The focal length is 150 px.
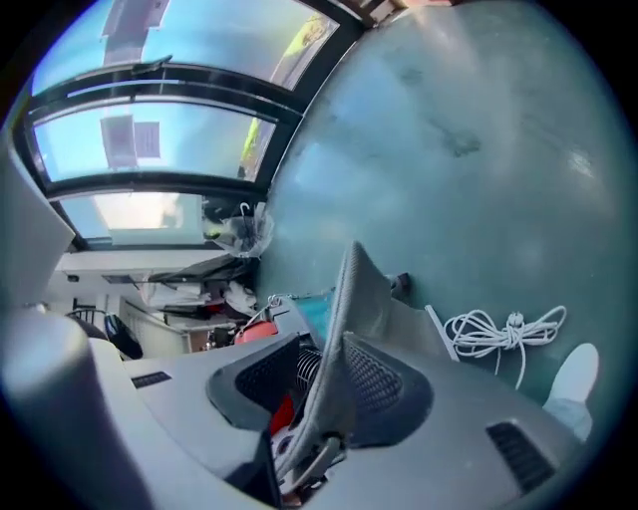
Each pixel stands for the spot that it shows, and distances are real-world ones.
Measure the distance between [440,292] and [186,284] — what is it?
77.97 inches

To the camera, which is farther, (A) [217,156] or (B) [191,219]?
(B) [191,219]

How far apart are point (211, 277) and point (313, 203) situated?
1324mm

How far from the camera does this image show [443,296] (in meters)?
0.29

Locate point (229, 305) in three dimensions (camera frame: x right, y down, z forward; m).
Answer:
(-1.081, 0.557, 1.644)

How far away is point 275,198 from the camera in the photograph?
113.7 centimetres

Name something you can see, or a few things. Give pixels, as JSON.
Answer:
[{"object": "floor", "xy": [450, 120]}]

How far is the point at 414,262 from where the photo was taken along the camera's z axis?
0.35 m

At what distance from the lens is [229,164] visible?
979 millimetres

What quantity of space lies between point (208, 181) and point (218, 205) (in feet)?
1.48

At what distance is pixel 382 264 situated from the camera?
0.43 m

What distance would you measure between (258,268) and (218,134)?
4.058 ft

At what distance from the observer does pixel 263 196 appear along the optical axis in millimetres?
1298

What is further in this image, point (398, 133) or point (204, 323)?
point (204, 323)

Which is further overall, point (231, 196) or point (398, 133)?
point (231, 196)

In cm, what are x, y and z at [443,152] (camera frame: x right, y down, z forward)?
(31.8, -27.3, 26.7)

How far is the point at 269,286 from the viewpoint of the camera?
4.114 ft

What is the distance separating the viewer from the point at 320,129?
671mm
